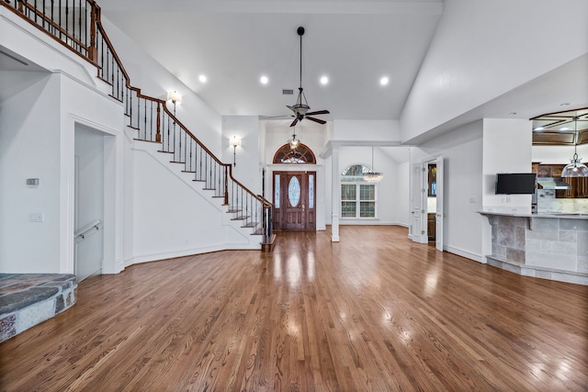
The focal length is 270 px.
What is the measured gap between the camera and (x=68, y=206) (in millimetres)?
3320

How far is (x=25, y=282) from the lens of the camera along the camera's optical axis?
2.95m

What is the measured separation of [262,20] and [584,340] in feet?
22.4

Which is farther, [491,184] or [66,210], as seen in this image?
[491,184]

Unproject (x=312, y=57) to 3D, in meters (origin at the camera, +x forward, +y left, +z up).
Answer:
(6.42, -0.45, 3.31)

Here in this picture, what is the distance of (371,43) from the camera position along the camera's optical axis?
6082mm

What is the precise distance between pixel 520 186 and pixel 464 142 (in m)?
1.42

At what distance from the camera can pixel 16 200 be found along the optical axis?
3225mm

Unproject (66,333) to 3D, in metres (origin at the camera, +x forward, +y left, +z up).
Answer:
(2.50, 2.12, -1.28)

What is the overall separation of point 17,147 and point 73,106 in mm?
786

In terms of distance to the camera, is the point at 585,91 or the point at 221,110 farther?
the point at 221,110

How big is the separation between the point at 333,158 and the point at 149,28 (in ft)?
18.3

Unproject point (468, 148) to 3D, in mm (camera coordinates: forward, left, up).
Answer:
(5805, -3756, 1031)

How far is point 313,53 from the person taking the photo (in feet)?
20.8

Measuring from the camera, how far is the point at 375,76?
269 inches

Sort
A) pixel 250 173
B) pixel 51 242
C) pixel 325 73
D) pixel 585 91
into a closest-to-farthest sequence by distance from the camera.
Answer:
pixel 51 242, pixel 585 91, pixel 325 73, pixel 250 173

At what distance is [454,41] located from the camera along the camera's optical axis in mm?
5078

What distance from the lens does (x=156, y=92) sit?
21.7 feet

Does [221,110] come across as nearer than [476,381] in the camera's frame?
No

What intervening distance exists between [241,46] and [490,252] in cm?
694

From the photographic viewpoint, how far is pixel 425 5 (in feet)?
17.9

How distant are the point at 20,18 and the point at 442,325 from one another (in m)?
5.46

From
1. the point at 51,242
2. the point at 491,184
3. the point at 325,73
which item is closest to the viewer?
the point at 51,242
